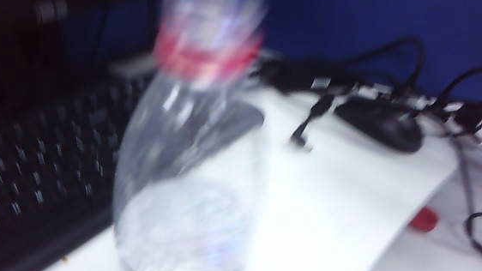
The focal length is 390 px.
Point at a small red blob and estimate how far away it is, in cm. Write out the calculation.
Location: (424, 219)
Edge pixels: (417, 231), (433, 210)
Size in pixels = √((433 − 417)² + (231 − 210)²) = 26 px
True size ≈ 3.2 cm
Depth = focal length × true size / size in pixels = 390 × 3.2 / 26 = 48.0 cm
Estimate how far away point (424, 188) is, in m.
0.409
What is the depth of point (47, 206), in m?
0.319
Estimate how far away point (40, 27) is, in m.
0.391
